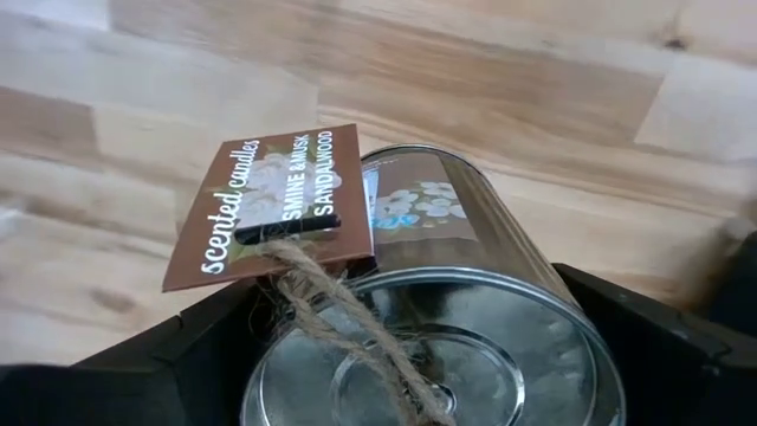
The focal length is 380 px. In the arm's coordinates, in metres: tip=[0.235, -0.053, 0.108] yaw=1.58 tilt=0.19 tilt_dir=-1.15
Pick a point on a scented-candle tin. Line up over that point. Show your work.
Scented-candle tin: pixel (450, 331)
Going straight down, the gripper lands at: (423, 278)
Gap right in the picture ≈ 0.008 m
Gap up in the picture ≈ 0.010 m (measured in the arm's xy plane; from this camera angle, the point appears below the landing spot)
Picture right, in the arm's axes = (cos(yaw), sin(yaw)) = (cos(1.58), sin(1.58)) = (-0.009, 1.000)
Picture up, in the arm's axes = (-sin(yaw), cos(yaw)) = (-1.000, -0.009)
Move = gap right · picture right + gap up · picture up = 0.008 · (-0.009, 1.000) + 0.010 · (-1.000, -0.009) = (-0.010, 0.008) m
Goal = tip + move = (0.235, -0.053) + (-0.010, 0.008) = (0.225, -0.045) m
Distance to move = √((-0.010)² + 0.008²) = 0.013 m
Lined up before the move (within 0.02 m)? 0.013 < 0.02, so yes
